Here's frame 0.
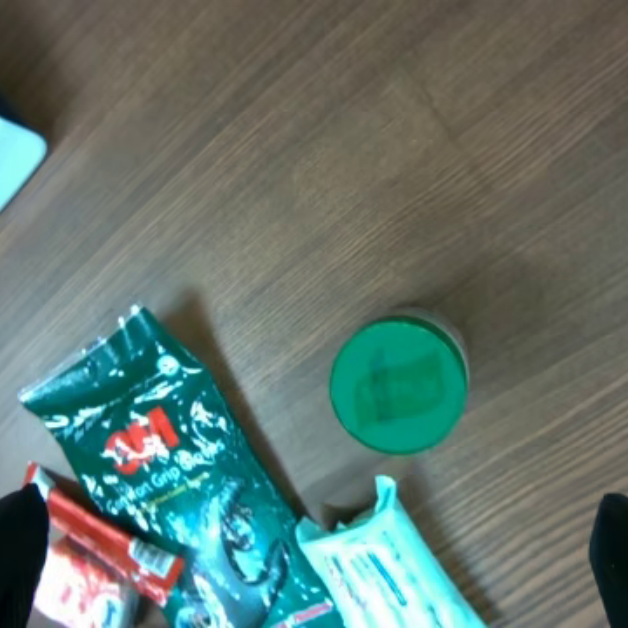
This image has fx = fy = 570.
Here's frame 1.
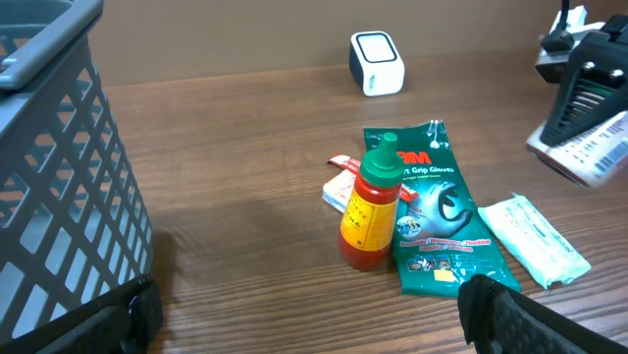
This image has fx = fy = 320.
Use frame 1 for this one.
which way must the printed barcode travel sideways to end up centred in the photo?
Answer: left
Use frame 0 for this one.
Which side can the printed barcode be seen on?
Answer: left
